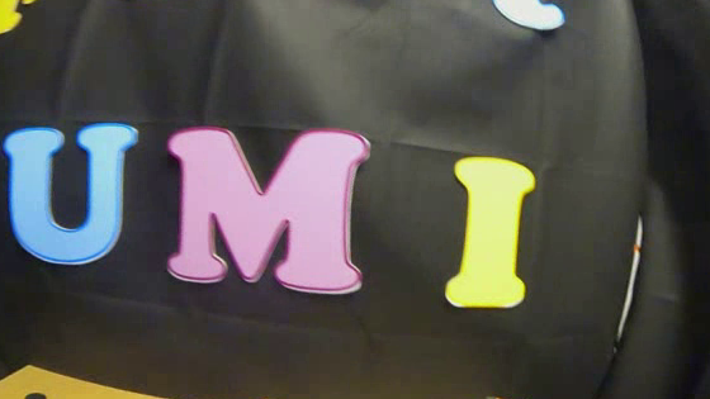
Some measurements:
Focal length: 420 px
Input: Distance of the point at (429, 180) from the lens? Roughly is fine.
Output: 699 millimeters
Input: From the camera's point of view, is the point at (325, 138) more than 300 millimeters away? True or false?
Output: True
Input: So how far away from us is the point at (190, 99) in this picture? Roughly is fine.
Output: 684 millimeters
Input: Could you estimate how far the point at (330, 120) is from the camera? Roughly is fine.
Output: 695 millimeters
Input: Please report the distance between the lens and the point at (259, 255). Roughly is fine.
Output: 687 millimeters
Input: what depth is the point at (562, 375) at
Roughly is fine.
Output: 734 millimeters
Input: Camera distance of the point at (387, 112)? Roughly is fine.
Output: 705 millimeters
Input: Distance between the point at (259, 255) and the point at (387, 112) please
Roughly is fine.
Output: 363 millimeters
